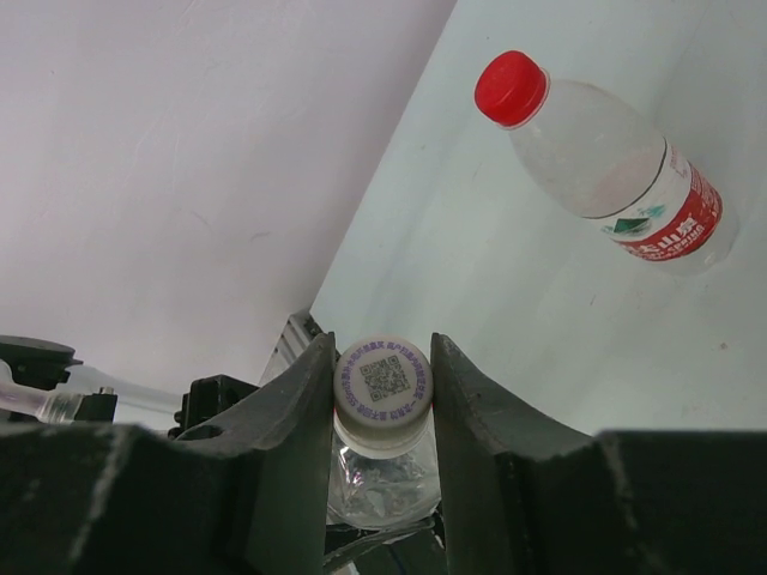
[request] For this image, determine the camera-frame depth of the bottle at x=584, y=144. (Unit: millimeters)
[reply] 236mm.
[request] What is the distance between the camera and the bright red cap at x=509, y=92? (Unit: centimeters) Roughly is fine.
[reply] 22cm.
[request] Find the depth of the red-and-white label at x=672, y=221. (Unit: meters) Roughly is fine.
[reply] 0.28m.
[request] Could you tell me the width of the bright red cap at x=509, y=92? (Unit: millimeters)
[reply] 32mm.
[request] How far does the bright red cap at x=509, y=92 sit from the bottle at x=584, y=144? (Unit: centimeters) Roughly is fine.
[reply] 5cm.
